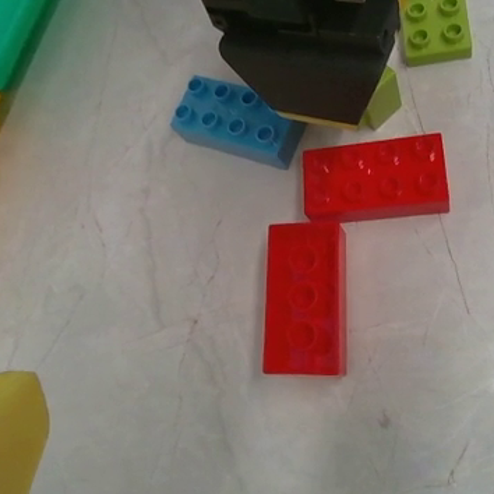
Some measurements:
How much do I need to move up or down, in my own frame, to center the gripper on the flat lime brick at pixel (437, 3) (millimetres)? 38 up
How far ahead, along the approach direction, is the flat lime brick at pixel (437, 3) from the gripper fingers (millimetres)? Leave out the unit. 221
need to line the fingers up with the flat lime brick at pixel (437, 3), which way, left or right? right
